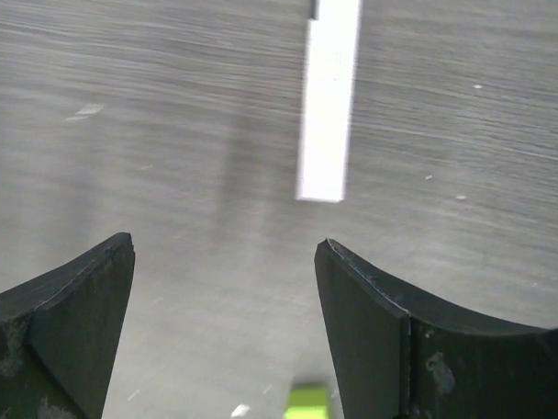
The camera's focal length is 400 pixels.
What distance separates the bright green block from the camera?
0.254 m

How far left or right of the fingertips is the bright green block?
0.053 m right

